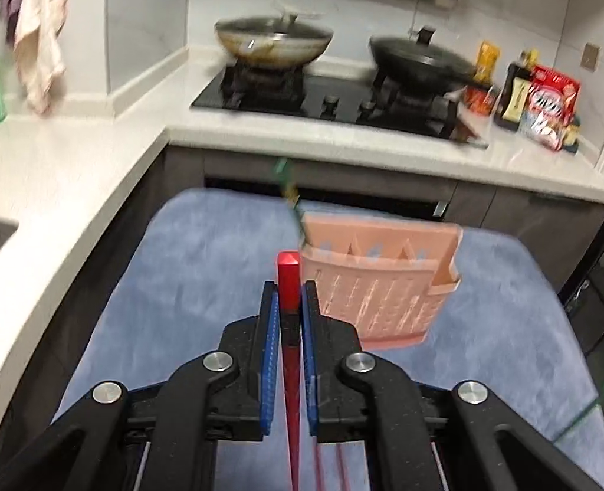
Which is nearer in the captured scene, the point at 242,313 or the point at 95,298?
the point at 242,313

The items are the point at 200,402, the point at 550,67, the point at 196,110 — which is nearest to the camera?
the point at 200,402

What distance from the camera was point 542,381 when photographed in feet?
1.326

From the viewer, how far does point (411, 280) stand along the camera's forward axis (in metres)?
0.359

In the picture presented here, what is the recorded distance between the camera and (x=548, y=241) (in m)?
0.931

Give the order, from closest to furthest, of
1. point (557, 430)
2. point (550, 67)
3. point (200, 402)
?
1. point (200, 402)
2. point (557, 430)
3. point (550, 67)

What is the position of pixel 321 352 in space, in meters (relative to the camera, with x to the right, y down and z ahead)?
(0.005, 0.027, 0.088)

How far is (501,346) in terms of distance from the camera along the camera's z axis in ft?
1.479

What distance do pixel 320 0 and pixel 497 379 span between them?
3.832ft

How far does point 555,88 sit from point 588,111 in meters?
0.214

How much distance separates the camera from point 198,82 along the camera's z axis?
939 mm

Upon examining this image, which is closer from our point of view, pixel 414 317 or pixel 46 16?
pixel 414 317

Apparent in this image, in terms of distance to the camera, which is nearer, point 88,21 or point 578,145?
point 88,21

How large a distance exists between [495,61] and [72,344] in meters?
1.467

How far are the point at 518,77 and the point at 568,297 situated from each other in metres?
0.855

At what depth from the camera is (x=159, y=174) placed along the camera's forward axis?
74.5 cm

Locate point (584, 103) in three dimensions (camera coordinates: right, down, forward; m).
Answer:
(1.038, -0.466, 0.947)

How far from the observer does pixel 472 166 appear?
75.8cm

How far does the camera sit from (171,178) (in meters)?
0.792

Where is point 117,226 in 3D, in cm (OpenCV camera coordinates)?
(-30.5, -2.4, 54.6)

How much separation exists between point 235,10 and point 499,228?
108.1 centimetres

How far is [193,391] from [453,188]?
85.2 cm

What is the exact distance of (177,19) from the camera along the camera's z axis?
0.954 m
